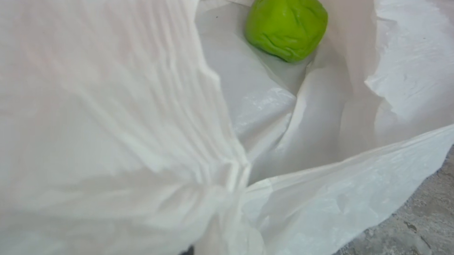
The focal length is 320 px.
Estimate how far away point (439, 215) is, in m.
0.280
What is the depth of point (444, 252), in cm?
26.4
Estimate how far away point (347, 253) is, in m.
0.245
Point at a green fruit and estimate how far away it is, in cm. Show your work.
Pixel: (286, 24)
Edges: (254, 0), (321, 38)
Apparent size = √((321 - 254)² + (38 - 0)²) = 77 px
Actual size ≈ 7.2 cm
Depth = focal length · actual size / apparent size = 320 · 7.2 / 77 = 29.9 cm
